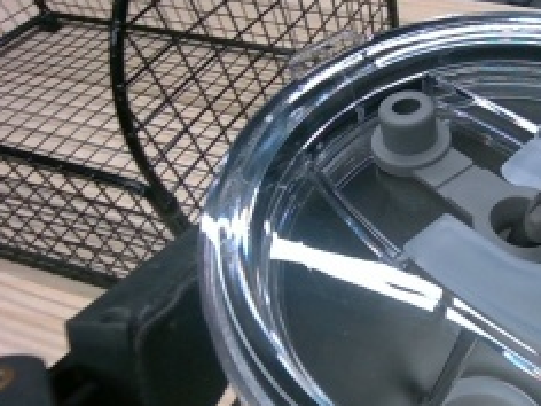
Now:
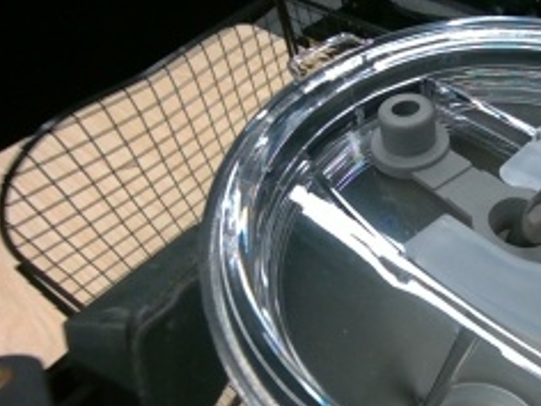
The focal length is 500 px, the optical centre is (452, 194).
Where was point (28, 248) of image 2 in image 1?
out of view
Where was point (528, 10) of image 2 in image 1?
out of view
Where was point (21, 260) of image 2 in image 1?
out of view
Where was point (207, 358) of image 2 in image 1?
on the gripper
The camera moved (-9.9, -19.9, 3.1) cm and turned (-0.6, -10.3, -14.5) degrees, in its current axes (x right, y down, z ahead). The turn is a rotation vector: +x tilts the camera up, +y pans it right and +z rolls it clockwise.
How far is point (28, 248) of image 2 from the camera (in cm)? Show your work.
Same point in image 1: out of view, so can't triangulate
Depth ≈ 38.0 cm
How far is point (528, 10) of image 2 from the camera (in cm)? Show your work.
Same point in image 1: out of view, so can't triangulate
Depth ≈ 171.3 cm
